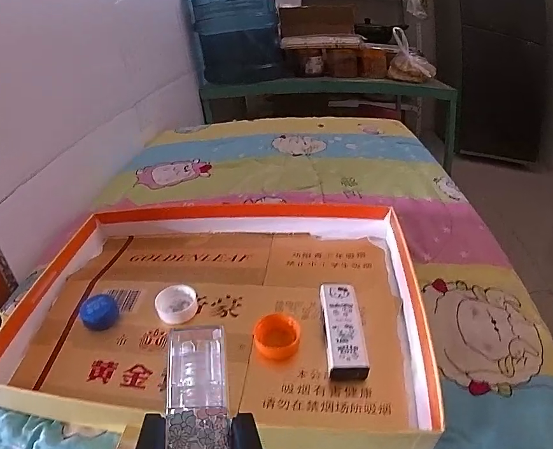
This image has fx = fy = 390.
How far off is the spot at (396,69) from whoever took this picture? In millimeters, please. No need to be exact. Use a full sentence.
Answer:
From the viewpoint of this photo, the spot at (396,69) is 1167 millimeters away.
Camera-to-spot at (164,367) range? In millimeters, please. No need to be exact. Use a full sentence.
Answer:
The camera is separated from the spot at (164,367) by 236 millimeters.
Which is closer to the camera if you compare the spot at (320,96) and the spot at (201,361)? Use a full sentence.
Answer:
Between the spot at (320,96) and the spot at (201,361), the lens is nearest to the spot at (201,361).
